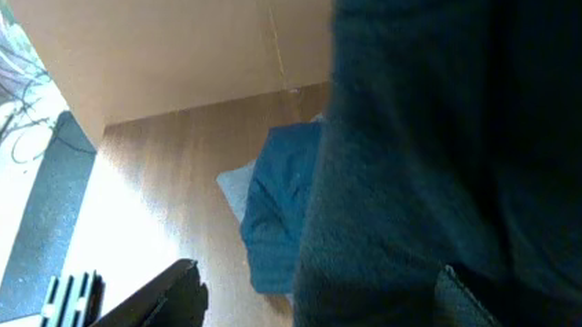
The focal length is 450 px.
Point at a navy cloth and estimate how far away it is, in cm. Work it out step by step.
Position in the image: (281, 184)
Edges: (260, 291), (291, 125)
Apparent size = sqrt((291 - 260)^2 + (291 - 125)^2) = 169 px
Actual size ≈ 23.6 cm
Depth = focal length * actual size / apparent size = 450 * 23.6 / 169 = 62.8 cm
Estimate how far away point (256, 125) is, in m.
0.817
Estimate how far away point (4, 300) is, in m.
1.473
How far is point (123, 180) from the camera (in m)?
0.746
